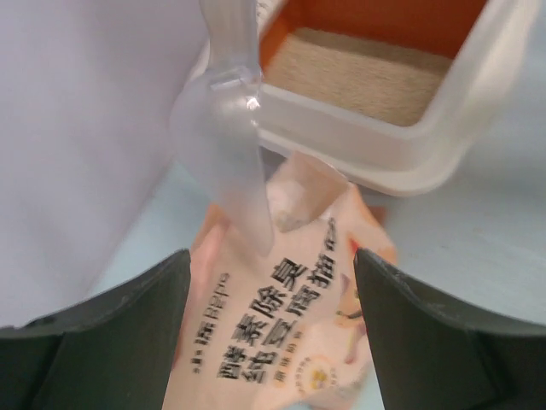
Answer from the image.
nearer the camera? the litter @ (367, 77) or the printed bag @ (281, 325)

The printed bag.

